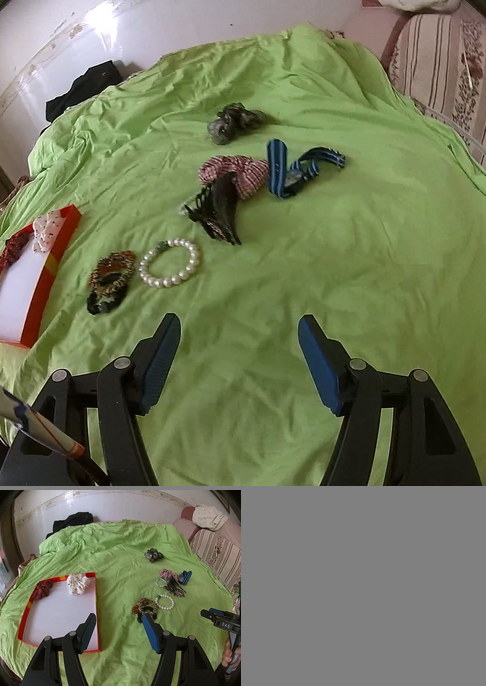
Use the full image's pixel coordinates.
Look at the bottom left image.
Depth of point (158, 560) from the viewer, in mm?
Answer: 458 millimetres
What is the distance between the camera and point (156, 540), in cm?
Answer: 51.0 centimetres
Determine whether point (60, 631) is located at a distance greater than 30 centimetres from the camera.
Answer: nope
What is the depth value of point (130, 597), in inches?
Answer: 11.0 inches
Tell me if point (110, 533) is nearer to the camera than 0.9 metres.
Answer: yep
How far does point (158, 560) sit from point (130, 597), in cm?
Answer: 31.3 centimetres
